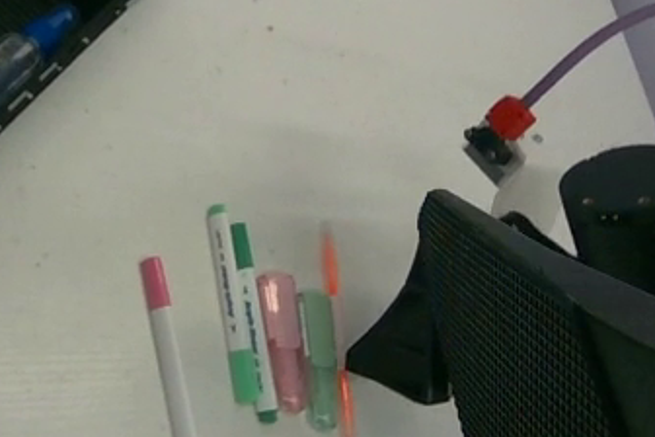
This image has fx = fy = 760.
If the pink-capped white pen at (170, 391) were picked up and set down at the thin orange pen at (330, 274), it would have traveled across the image to the right.
The horizontal direction the pink-capped white pen at (170, 391) must move in the image to reach the stubby pink marker at (281, 340) is right.
Sliding the stubby pink marker at (281, 340) over to the thin orange pen at (330, 274) would move it in the image in this vertical direction: up.
Considering only the image's vertical axis, the way the thin orange pen at (330, 274) lies from the pink-capped white pen at (170, 391) is up.
In the frame, the stubby green marker at (320, 361) relative to the pink-capped white pen at (170, 391) is on the right.
The way the thin orange pen at (330, 274) must go, vertically in the frame, to land at the stubby green marker at (320, 361) is down.
